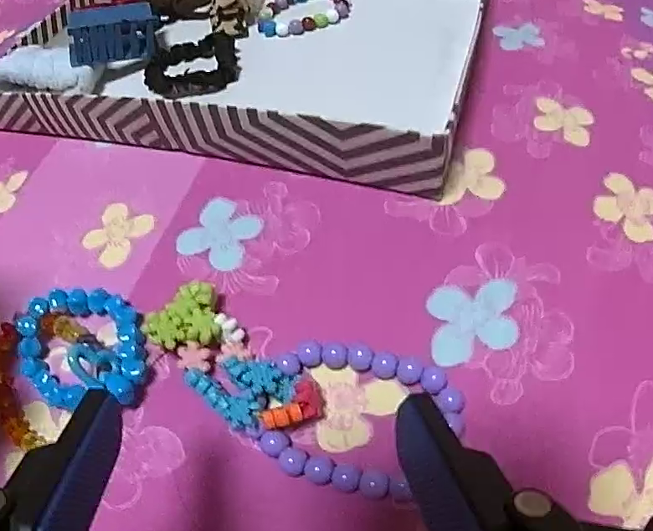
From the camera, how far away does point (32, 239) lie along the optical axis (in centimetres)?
23.9

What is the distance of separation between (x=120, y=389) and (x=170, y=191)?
0.372 ft

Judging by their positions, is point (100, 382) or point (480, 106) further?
point (480, 106)

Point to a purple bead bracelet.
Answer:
(360, 413)

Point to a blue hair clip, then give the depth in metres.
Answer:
(108, 32), 0.292 metres

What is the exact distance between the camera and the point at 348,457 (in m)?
0.161

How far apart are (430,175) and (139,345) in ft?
0.449

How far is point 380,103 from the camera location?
0.881 feet

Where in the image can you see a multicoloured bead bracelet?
[305,9]

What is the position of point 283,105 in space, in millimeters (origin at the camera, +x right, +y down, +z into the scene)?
(-23, -89, 276)

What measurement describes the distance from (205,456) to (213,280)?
0.076m

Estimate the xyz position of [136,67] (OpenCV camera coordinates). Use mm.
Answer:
(-132, -142, 327)

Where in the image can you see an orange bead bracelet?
[4, 379]

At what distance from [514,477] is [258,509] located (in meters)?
0.085

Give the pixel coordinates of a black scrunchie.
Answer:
(192,62)

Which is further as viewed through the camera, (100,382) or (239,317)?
(239,317)

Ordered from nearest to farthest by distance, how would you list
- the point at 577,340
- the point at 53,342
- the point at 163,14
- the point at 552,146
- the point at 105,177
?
1. the point at 577,340
2. the point at 53,342
3. the point at 552,146
4. the point at 105,177
5. the point at 163,14

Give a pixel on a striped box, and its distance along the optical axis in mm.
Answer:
(226, 134), 234 mm

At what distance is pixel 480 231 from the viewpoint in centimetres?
21.1

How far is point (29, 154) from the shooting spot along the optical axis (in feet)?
0.944

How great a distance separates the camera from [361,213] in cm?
22.4

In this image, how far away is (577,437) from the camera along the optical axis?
15.5 cm

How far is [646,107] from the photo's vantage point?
25.2cm
